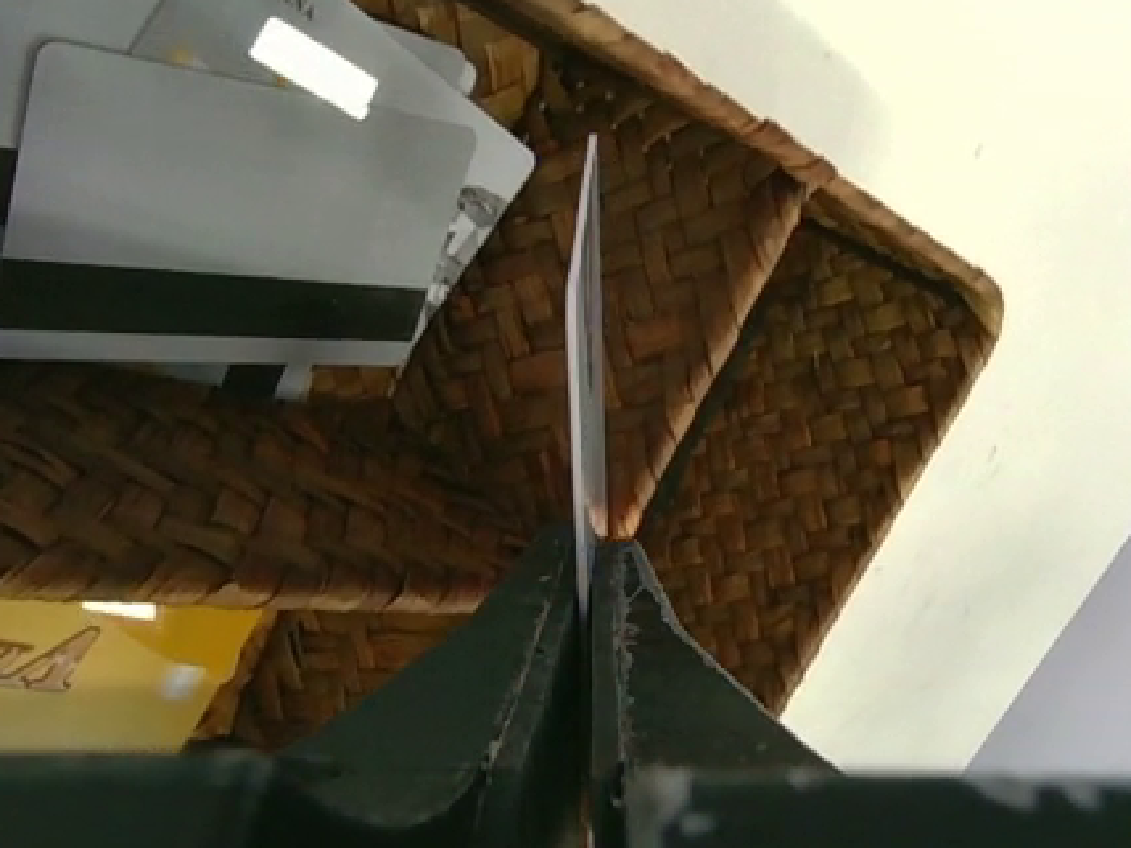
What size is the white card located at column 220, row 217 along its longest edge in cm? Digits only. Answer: 8.2
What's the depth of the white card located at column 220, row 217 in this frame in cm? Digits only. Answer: 20.3
